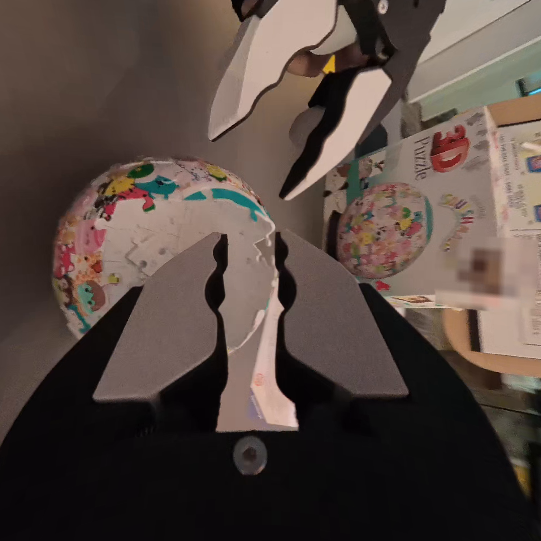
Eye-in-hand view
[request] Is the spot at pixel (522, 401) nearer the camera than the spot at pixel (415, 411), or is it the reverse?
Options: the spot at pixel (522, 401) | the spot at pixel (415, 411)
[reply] the spot at pixel (415, 411)
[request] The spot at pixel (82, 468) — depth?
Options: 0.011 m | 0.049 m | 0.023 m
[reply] 0.049 m
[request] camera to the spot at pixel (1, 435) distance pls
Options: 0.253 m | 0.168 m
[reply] 0.168 m
